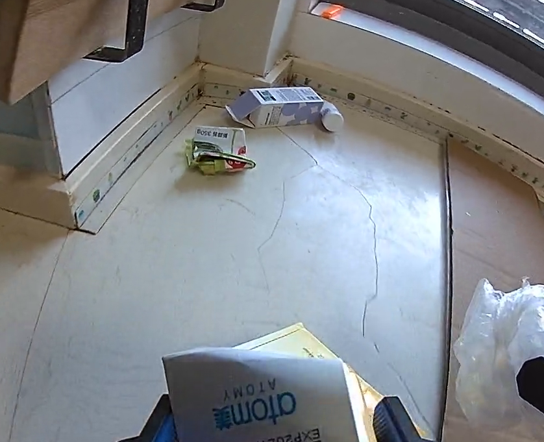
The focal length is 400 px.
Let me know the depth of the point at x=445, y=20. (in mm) about 579 mm
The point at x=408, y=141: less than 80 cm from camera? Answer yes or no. yes
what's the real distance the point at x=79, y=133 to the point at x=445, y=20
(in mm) about 594 mm
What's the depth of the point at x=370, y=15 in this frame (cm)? about 58 cm
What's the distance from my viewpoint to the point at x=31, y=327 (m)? about 0.24 m
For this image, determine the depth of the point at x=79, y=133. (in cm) about 30 cm
